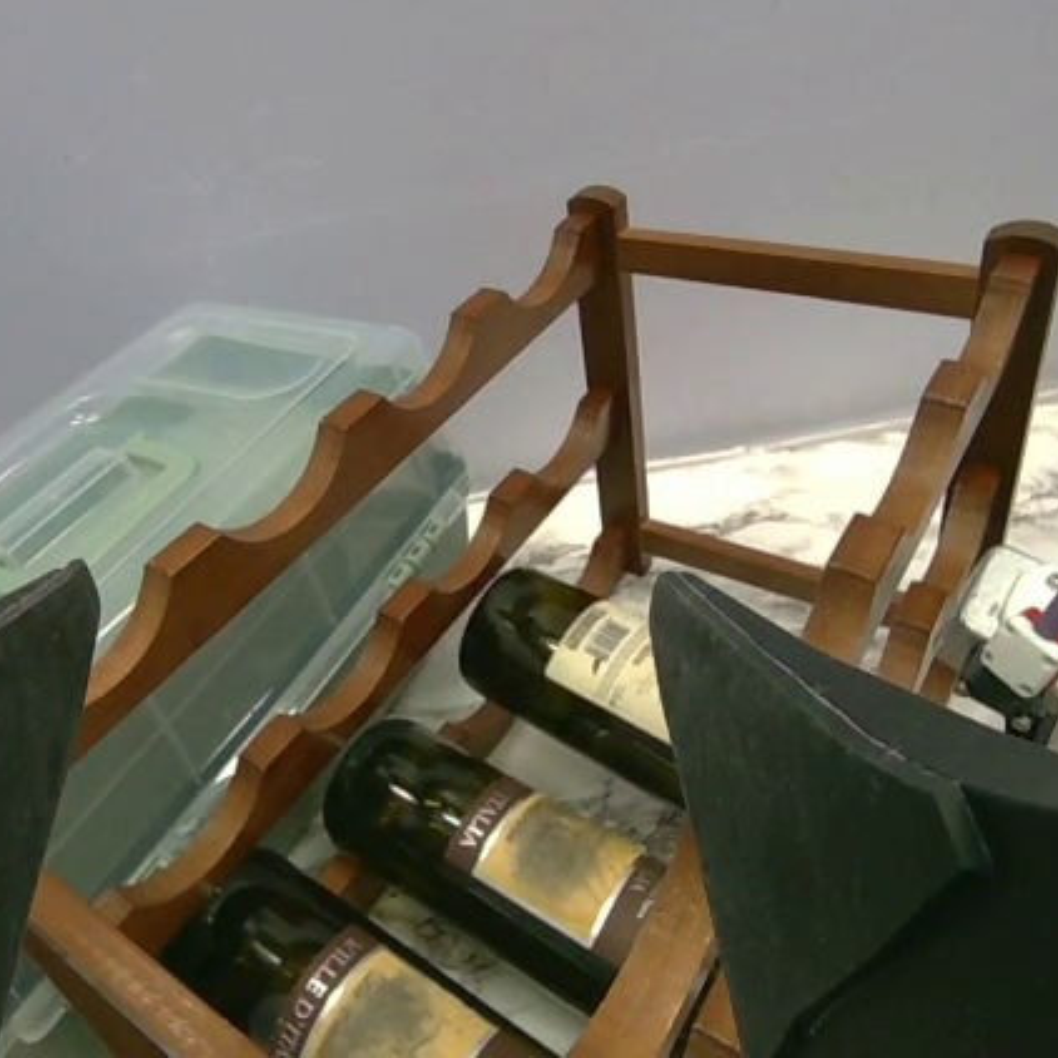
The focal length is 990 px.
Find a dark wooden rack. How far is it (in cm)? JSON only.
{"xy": [99, 946], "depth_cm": 25.5}
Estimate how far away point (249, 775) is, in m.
0.407
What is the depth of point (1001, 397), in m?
0.438
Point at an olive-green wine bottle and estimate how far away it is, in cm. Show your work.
Pixel: (555, 655)
Edge pixels: (560, 738), (632, 612)
Span in pixels = sqrt((632 - 560)**2 + (738 - 612)**2) = 145 px
Physical span ~ 7.2 cm
Distance = focal length * physical span / span in pixels = 990 * 7.2 / 145 = 49.2 cm
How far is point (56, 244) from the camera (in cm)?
65.7
